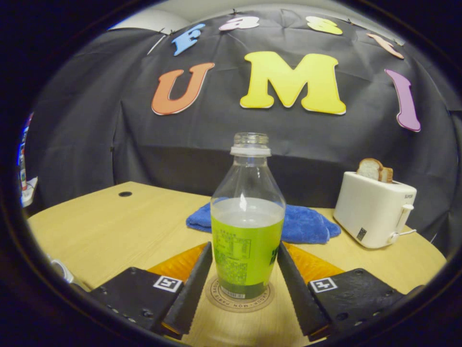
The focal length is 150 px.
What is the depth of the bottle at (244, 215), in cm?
11.3
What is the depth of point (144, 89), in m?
0.608
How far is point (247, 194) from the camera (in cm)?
11.0
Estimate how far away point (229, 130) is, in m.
0.502
